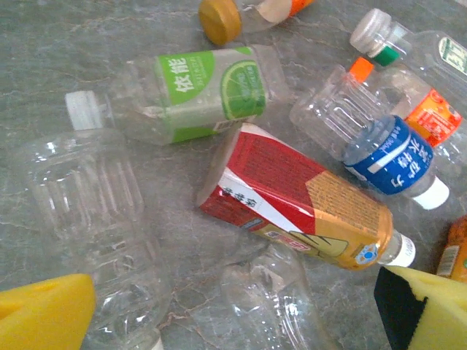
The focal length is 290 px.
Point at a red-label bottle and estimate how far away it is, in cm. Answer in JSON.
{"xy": [292, 197], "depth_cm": 19.4}
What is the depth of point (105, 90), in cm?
23.8
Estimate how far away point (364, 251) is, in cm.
21.0
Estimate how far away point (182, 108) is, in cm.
19.7
